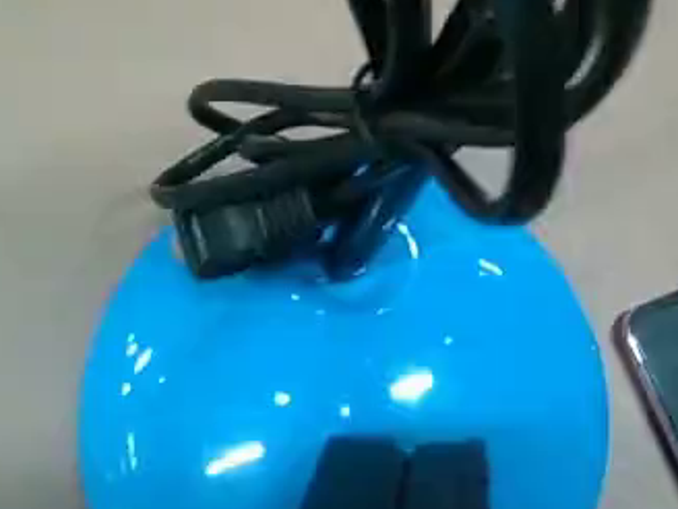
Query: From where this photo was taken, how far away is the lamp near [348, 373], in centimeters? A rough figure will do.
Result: about 21 centimeters
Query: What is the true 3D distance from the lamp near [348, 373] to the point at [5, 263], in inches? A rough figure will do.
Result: about 4 inches
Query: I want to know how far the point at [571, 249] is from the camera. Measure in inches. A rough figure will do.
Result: about 10 inches
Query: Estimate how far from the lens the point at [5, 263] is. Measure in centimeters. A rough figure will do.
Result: about 22 centimeters
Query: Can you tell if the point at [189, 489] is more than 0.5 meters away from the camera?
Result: no
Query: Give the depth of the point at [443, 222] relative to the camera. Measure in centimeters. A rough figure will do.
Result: about 22 centimeters
